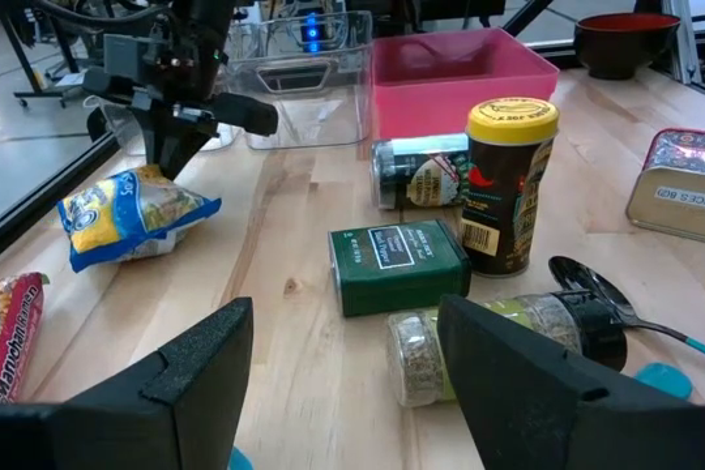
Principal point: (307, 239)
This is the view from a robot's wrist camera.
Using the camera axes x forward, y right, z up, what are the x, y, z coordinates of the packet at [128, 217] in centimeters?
(31.6, -13.5, 1.6)

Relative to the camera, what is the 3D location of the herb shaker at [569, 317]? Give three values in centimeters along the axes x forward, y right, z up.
(19.5, 12.2, -3.7)

